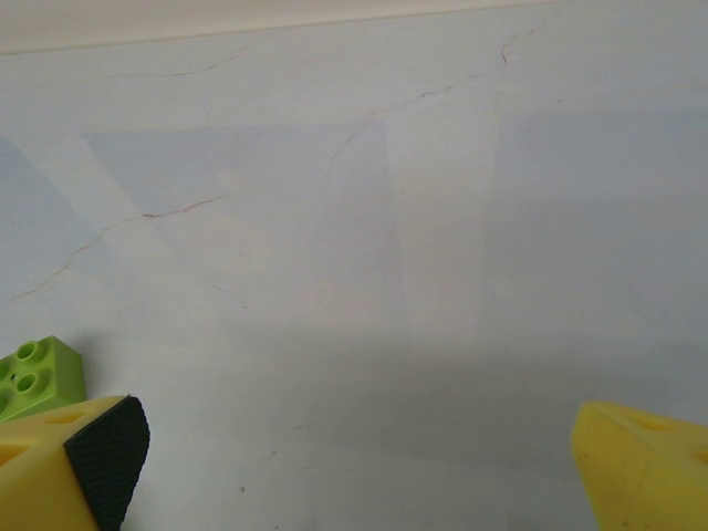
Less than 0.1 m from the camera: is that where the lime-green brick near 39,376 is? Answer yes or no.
no

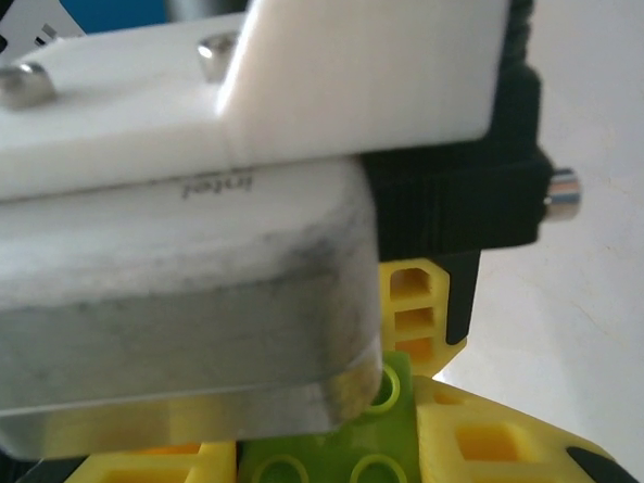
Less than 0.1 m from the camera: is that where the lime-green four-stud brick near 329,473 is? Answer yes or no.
yes

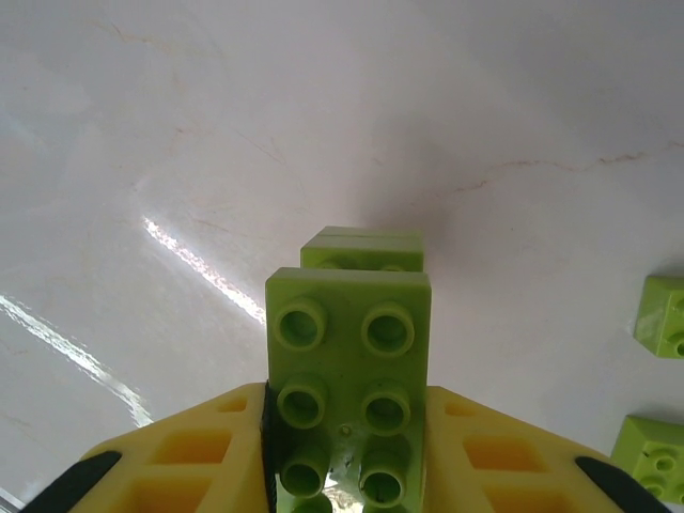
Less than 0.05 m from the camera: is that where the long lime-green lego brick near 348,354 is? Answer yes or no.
no

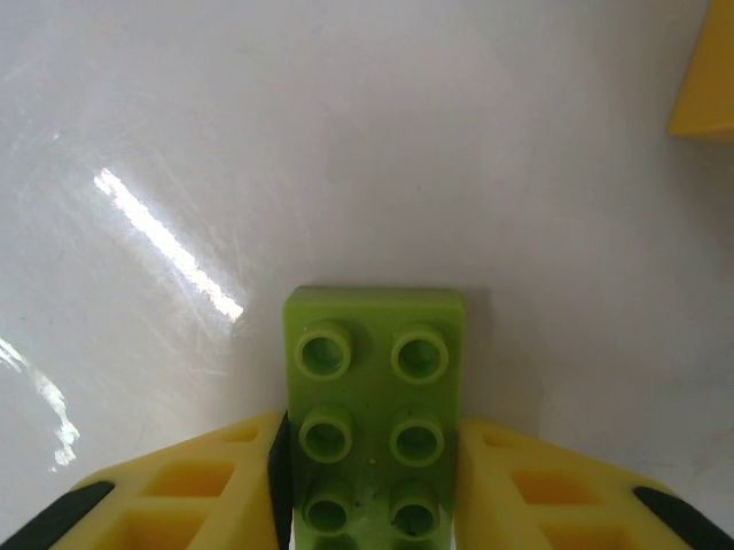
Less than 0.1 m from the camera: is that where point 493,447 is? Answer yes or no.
yes

